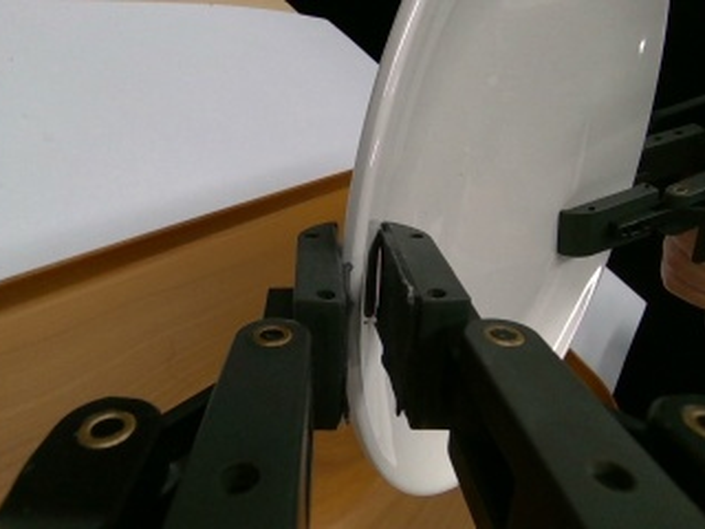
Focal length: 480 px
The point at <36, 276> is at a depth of 19.4 cm.
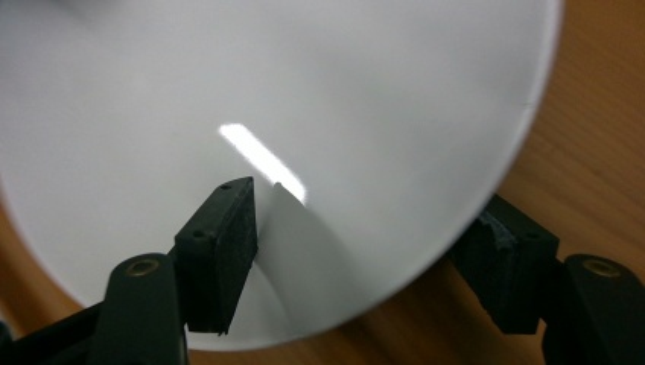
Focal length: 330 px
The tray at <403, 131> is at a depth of 8.6 cm.
